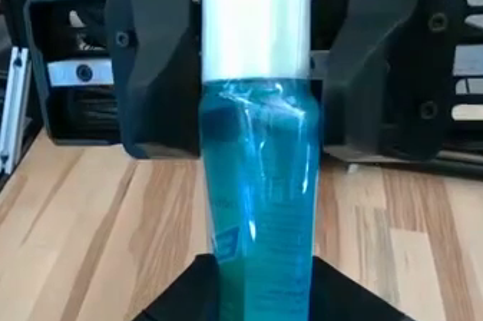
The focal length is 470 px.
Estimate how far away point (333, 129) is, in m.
0.091
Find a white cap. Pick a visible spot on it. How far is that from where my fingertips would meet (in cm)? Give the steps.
Where the fingertips would meet: pixel (260, 274), depth ≈ 10.9 cm
White cap: pixel (254, 0), depth ≈ 9.0 cm
Ahead = object depth − fingertip depth = 9.0 − 10.9 = -1.9 cm
Right of the fingertips ≈ -0.3 cm
Down from the fingertips ≈ -5.6 cm
Distance = √(ahead² + right² + down²) = √((-1.9)² + (-0.3)² + (-5.6)²) = 5.9 cm
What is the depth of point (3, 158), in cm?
55.5
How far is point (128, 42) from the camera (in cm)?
14.7
